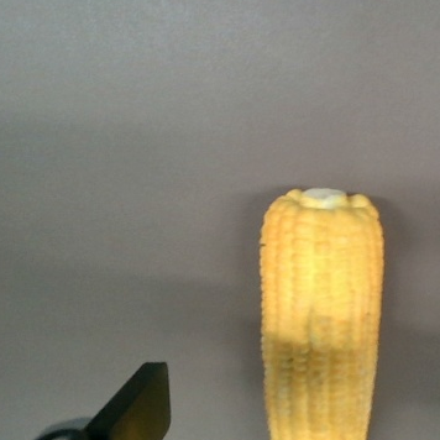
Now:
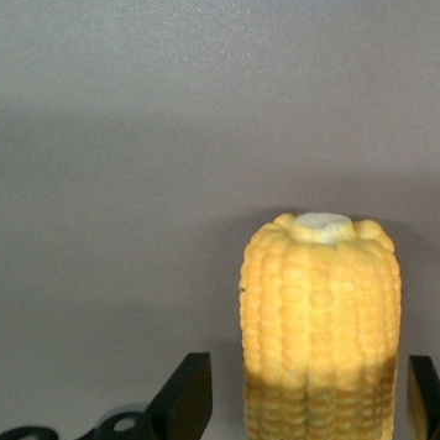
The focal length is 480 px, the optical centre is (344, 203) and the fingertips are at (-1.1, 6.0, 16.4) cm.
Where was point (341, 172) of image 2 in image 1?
[338, 157]
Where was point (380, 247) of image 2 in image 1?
[367, 214]
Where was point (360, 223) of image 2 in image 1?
[352, 196]
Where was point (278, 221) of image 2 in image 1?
[290, 194]
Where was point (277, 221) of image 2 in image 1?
[289, 194]
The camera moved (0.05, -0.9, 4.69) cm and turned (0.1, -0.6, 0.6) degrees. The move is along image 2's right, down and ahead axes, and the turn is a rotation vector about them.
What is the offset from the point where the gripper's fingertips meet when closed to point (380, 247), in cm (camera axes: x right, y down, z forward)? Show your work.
Match in image 1: (367, 214)
Lens distortion: small
Corrected for the turn = (367, 214) rotated by (-0.1, 0.6, -0.6) degrees = (372, 215)
Parallax in y = 215 - 247 = -32 px
Pixels from centre = 215 - 203 = 12 px
Depth = (focal length · move down - pixels from centre · move ahead) / parallax = (480 · (-0.9) - 12 · 4.69) / (-32) = (-432 - 56.28) / (-32) = -488.28 / (-32) = 15.3 cm
Right of the camera = (x - centre x) · depth / focal length = (380 - 344) · 15.3 / 480 = 1.1 cm
Down from the camera = (y - centre y) · depth / focal length = (247 - 203) · 15.3 / 480 = 1.4 cm
Offset = (right, down, depth) - fingertips = (1.1, 1.4, 15.3) - (-1.1, 6.0, 16.4) = (2.2, -4.6, -1.1) cm
Between the fingers? no
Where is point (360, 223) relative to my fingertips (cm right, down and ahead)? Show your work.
Match in image 1: (352, 196)
Lens distortion: small
Corrected for the turn = (352, 196) rotated by (-0.1, 0.6, -0.6) degrees = (357, 197)
Parallax in y = 197 - 223 = -26 px
Pixels from centre = 197 - 203 = -6 px
Depth = (focal length · move down - pixels from centre · move ahead) / parallax = (480 · (-0.9) - (-6) · 4.69) / (-26) = (-432 - (-28.14)) / (-26) = -403.86 / (-26) = 15.5 cm
Right of the camera = (x - centre x) · depth / focal length = (360 - 344) · 15.5 / 480 = 0.5 cm
Down from the camera = (y - centre y) · depth / focal length = (223 - 203) · 15.5 / 480 = 0.6 cm
Offset = (right, down, depth) - fingertips = (0.5, 0.6, 15.5) - (-1.1, 6.0, 16.4) = (1.6, -5.4, -0.9) cm
Between the fingers? no
